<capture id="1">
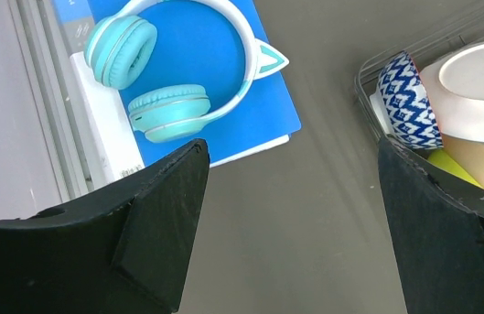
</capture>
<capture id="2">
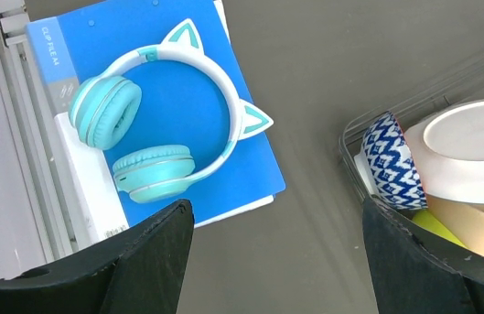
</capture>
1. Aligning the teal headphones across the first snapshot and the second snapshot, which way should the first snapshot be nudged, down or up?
down
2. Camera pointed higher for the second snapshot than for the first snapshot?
yes
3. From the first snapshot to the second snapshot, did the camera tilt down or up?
up
